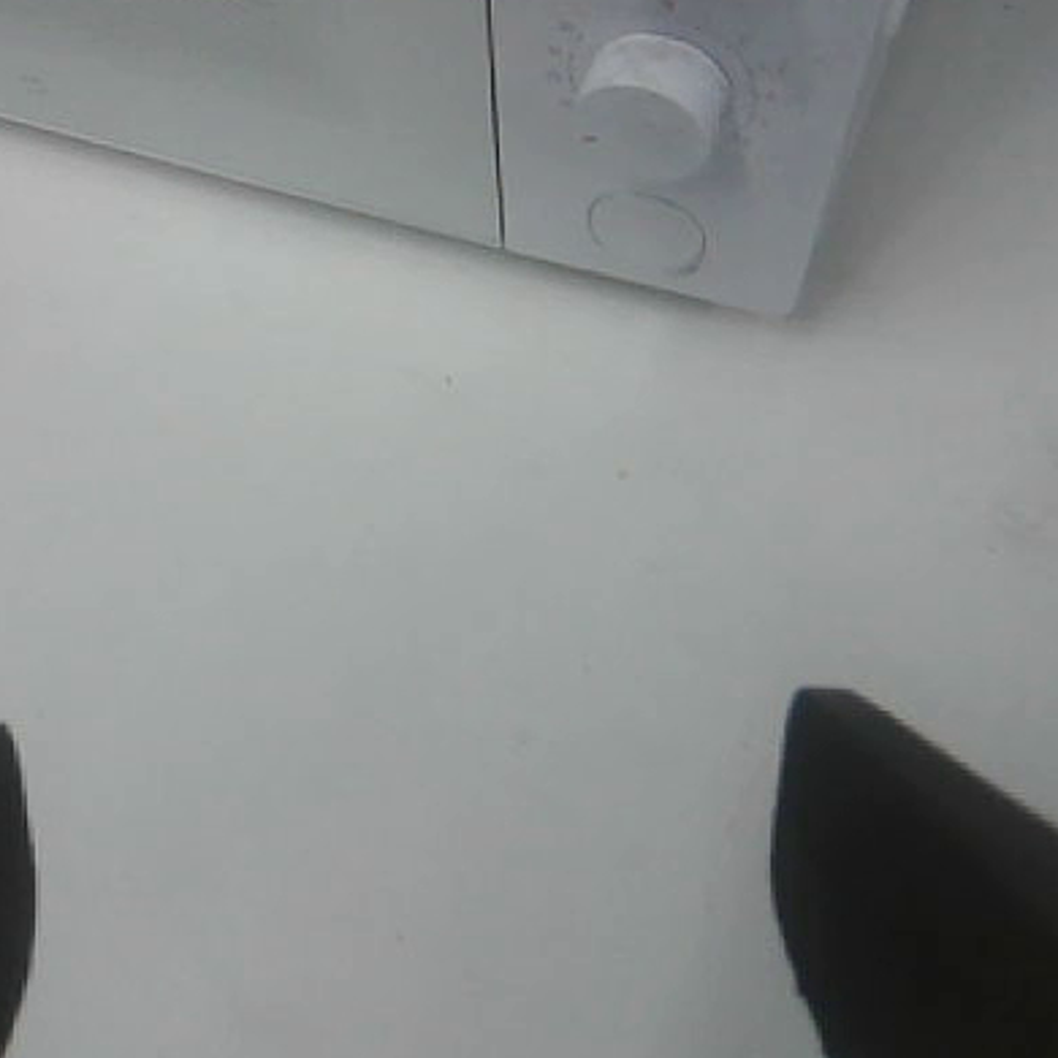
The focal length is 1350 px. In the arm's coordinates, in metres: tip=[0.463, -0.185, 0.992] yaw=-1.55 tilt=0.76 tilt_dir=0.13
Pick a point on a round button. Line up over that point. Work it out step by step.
Round button: pixel (647, 231)
Going straight down, the gripper lands at: (443, 945)
Gap right in the image: about 0.065 m
Gap up in the image: about 0.198 m
Image right, in the arm's axes = (cos(yaw), sin(yaw)) = (cos(-1.55), sin(-1.55)) = (0.021, -1.000)
Image up, in the arm's axes = (-sin(yaw), cos(yaw)) = (1.000, 0.021)
Move = gap right * image right + gap up * image up = 0.065 * (0.021, -1.000) + 0.198 * (1.000, 0.021) = (0.199, -0.061) m
Target = tip + move = (0.463, -0.185) + (0.199, -0.061) = (0.662, -0.246) m
Length of the move = sqrt(0.199^2 + (-0.061)^2) = 0.208 m
Lined up before the move (within 0.02 m)? 0.208 >= 0.02, so no
